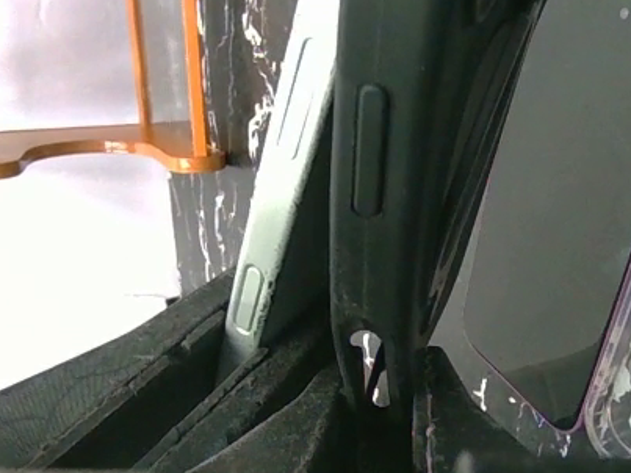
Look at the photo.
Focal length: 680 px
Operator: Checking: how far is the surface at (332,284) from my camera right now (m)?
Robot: ~0.094 metres
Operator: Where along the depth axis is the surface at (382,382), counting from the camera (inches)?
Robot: ~4.1 inches
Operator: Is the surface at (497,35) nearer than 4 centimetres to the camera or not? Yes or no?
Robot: No
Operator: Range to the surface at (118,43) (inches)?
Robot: ~26.7 inches
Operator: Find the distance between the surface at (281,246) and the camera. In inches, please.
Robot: ~3.9 inches
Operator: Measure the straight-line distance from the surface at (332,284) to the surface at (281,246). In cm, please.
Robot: ~1.0 centimetres
